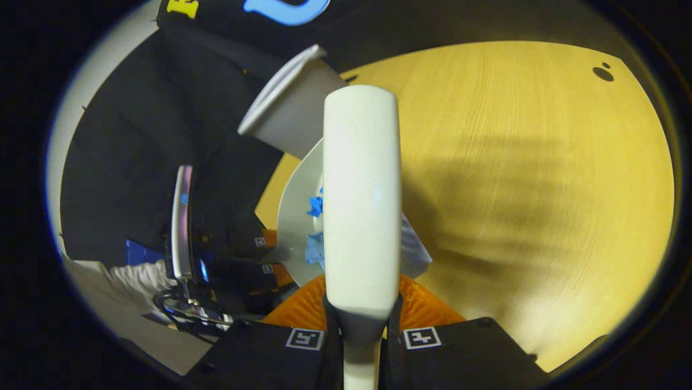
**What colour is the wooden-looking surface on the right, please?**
Yellowish tan

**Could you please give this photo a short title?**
Gripper holding a pale object

**In this picture, how far from the camera is the point at pixel x=361, y=197?**
89mm, roughly.

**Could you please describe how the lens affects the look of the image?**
The wide fisheye-style lens curves the scene and leaves dark edges around it.

